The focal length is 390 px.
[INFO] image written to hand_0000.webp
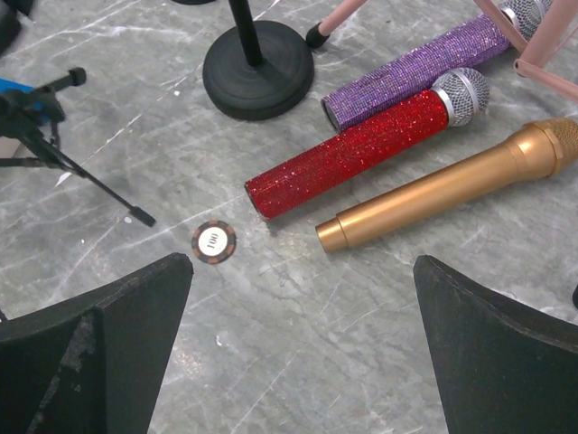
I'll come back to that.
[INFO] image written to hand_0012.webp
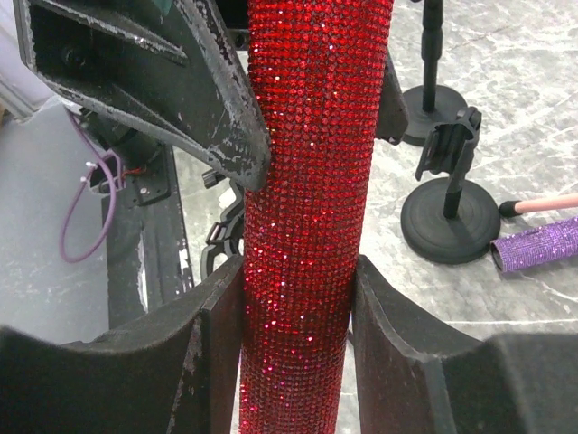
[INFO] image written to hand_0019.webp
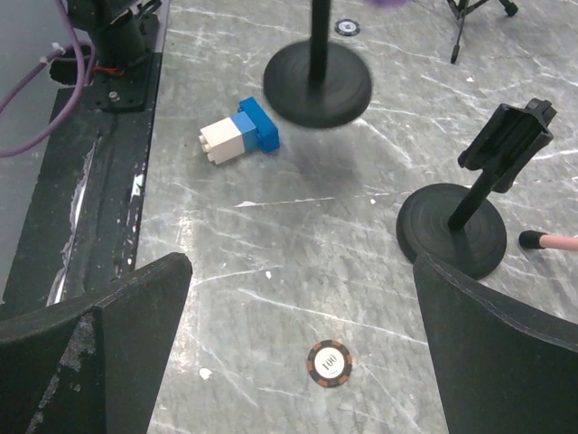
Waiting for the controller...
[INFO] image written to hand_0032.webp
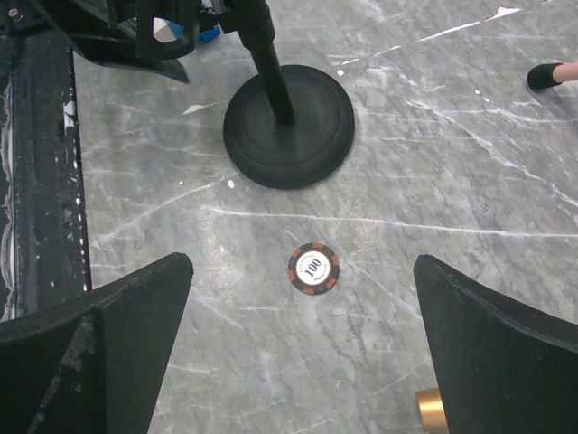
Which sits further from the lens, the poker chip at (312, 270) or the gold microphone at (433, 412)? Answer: the poker chip
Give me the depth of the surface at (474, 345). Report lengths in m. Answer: 0.092 meters
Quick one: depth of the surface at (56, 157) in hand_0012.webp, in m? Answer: 0.737 meters
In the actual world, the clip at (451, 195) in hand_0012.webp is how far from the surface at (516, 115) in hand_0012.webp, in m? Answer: 0.210 meters
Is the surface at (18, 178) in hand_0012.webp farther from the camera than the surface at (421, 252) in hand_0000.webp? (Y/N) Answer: Y
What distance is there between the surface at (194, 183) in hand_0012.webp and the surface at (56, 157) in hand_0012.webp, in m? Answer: 0.309 meters
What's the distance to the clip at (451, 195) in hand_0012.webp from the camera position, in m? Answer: 0.408 meters
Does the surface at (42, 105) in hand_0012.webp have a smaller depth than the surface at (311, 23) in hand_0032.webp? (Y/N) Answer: N
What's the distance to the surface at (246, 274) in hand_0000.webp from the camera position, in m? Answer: 0.346 meters
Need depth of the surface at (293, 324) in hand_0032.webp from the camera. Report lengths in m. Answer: 0.297 meters
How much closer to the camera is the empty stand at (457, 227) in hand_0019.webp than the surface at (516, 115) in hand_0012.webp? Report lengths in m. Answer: 0.129 meters
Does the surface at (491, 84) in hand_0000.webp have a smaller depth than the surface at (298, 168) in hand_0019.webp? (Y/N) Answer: Y
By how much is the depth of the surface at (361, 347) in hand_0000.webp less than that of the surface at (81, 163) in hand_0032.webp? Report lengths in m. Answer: 0.063 meters
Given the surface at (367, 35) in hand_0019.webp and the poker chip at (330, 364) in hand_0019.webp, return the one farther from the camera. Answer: the surface at (367, 35) in hand_0019.webp
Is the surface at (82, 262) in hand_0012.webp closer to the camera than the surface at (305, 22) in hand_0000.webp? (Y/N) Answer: N
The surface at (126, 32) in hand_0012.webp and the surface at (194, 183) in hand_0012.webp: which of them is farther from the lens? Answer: the surface at (194, 183) in hand_0012.webp
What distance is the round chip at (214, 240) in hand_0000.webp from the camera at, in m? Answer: 0.357 meters
